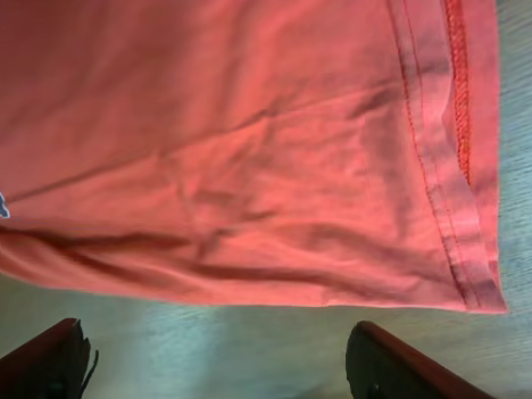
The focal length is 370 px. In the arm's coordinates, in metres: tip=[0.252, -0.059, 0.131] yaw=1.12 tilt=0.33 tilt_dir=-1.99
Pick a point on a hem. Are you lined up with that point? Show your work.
Hem: pixel (443, 188)
Going straight down, the gripper lands at: (293, 168)
Error right in the image ≈ 0.077 m
Error up in the image ≈ -0.001 m
Image right, in the arm's axes = (cos(yaw), sin(yaw)) = (cos(1.12), sin(1.12)) = (0.436, 0.900)
Image up, in the arm's axes = (-sin(yaw), cos(yaw)) = (-0.900, 0.436)
Move = error right × image right + error up × image up = 0.077 × (0.436, 0.900) + (-0.001) × (-0.900, 0.436) = (0.034, 0.069) m
Target = tip + move = (0.252, -0.059) + (0.034, 0.069) = (0.286, 0.010) m
Length of the move = √(0.034² + 0.069²) = 0.077 m
Lined up (within 0.02 m)? 0.077 ≥ 0.02, so no
